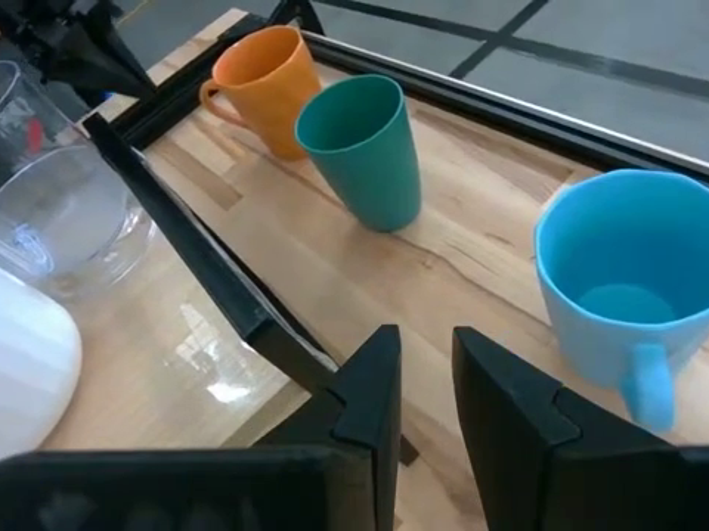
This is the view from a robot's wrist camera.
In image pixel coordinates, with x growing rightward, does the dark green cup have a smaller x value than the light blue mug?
Yes.
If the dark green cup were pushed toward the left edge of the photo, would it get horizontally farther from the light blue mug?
Yes.
